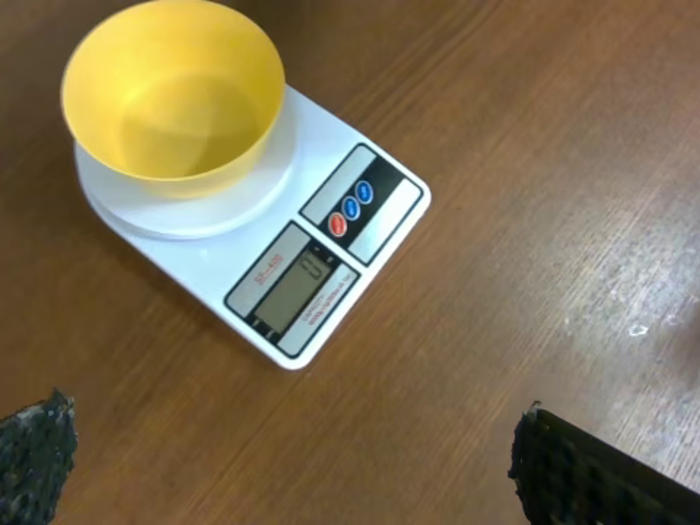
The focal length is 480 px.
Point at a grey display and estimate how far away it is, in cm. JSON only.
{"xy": [302, 282], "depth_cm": 29.1}
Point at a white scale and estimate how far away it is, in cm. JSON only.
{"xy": [276, 248], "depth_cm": 29.3}
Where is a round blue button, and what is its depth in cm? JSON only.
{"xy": [363, 188], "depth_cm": 31.0}
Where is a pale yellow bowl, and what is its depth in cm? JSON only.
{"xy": [172, 89], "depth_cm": 30.5}
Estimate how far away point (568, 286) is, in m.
0.31
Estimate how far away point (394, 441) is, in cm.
28.0
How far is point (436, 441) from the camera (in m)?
0.28
